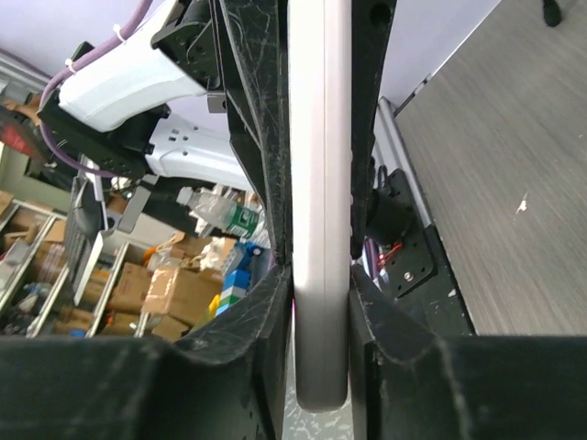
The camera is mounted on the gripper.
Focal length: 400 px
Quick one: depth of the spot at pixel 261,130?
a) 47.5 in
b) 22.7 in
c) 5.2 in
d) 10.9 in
c)

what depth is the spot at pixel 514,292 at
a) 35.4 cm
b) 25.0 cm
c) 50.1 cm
a)

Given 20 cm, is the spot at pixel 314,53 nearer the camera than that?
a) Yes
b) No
a)

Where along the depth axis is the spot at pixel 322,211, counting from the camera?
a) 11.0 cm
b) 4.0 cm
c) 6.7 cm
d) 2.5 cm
a)

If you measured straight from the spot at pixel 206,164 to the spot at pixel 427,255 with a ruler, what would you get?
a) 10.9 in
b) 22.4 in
a)

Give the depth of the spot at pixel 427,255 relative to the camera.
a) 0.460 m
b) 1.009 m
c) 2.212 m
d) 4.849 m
a)

